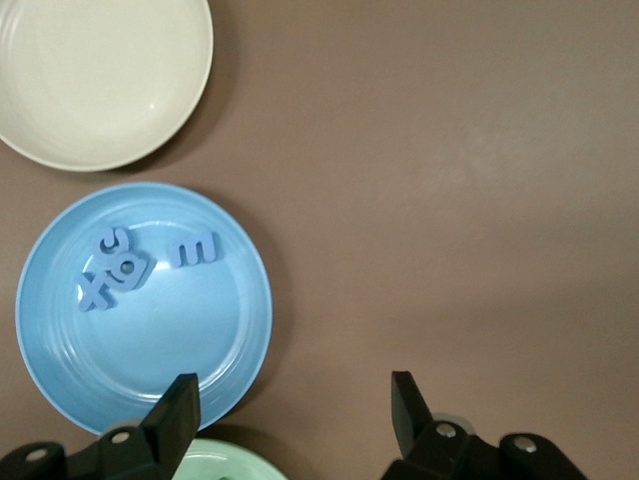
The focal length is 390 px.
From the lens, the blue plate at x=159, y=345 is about 31 centimetres away.
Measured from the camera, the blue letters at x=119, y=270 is 31 centimetres away.
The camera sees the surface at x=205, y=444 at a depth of 30 centimetres.
